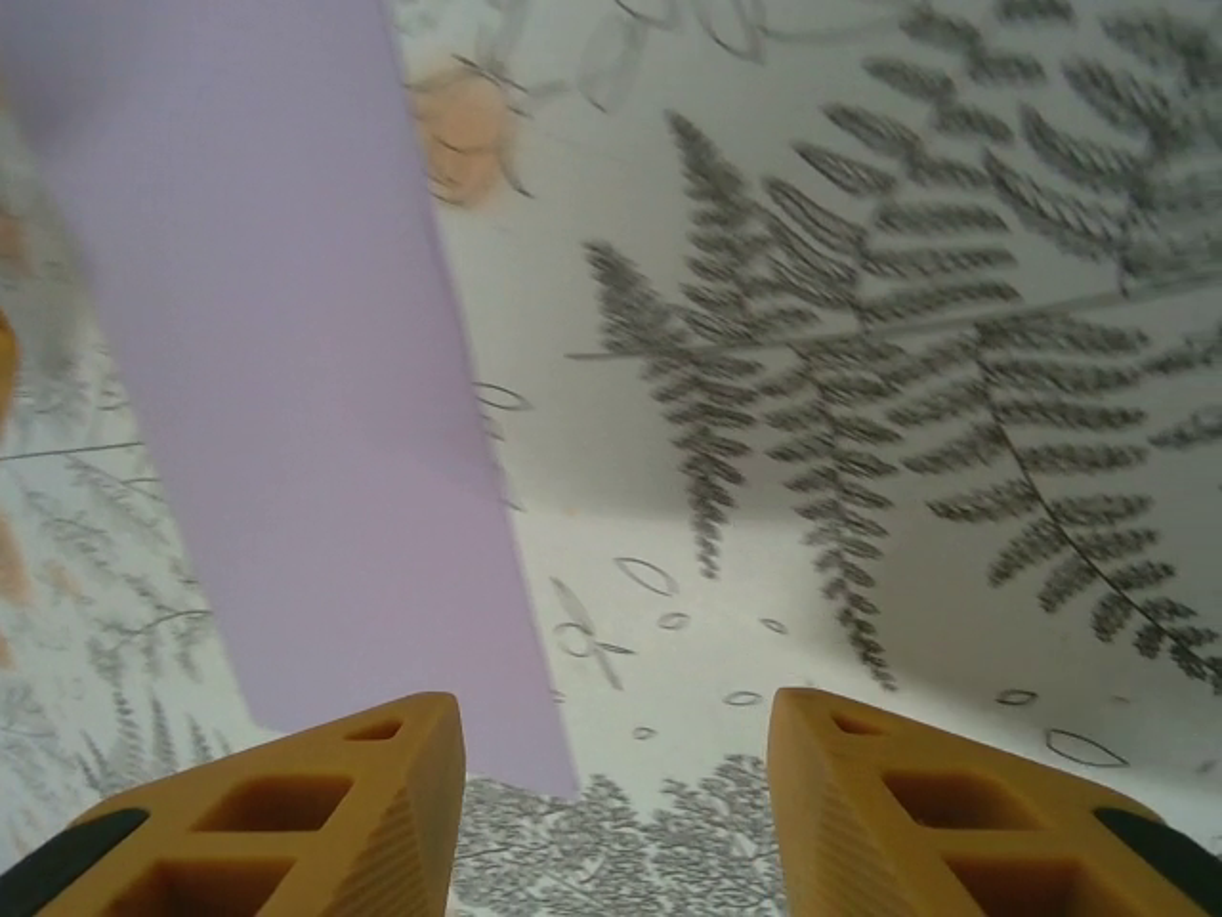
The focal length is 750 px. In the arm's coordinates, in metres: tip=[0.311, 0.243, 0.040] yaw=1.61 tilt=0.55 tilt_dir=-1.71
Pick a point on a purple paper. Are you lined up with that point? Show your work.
Purple paper: at (222, 142)
Spot straight below the gripper: (699, 634)
Error right in the picture: about -0.090 m
Error up in the picture: about 0.071 m
Picture right, in the arm's axes = (cos(yaw), sin(yaw)) = (cos(1.61), sin(1.61)) = (-0.039, 0.999)
Picture up, in the arm's axes = (-sin(yaw), cos(yaw)) = (-0.999, -0.039)
Move = error right * picture right + error up * picture up = -0.090 * (-0.039, 0.999) + 0.071 * (-0.999, -0.039) = (-0.067, -0.093) m
New position = tip + move = (0.311, 0.243) + (-0.067, -0.093) = (0.244, 0.150) m
Length of the move = sqrt((-0.067)^2 + (-0.093)^2) = 0.115 m
Lined up (within 0.02 m)? 0.115 >= 0.02, so no
